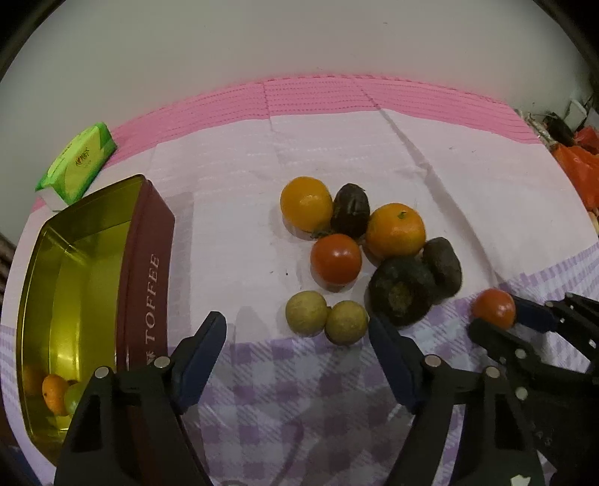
the spot at pixel [475, 304] distance from viewpoint ... 13 cm.
the spot at pixel [135, 391] camera depth ... 5 cm.
camera range to the spot at pixel [462, 155] ... 21 cm.
sensor-to-spot at pixel [355, 188] distance ... 14 cm.
farther-by the spot at pixel [266, 231] vs the spot at pixel [122, 279] ... 7 cm.
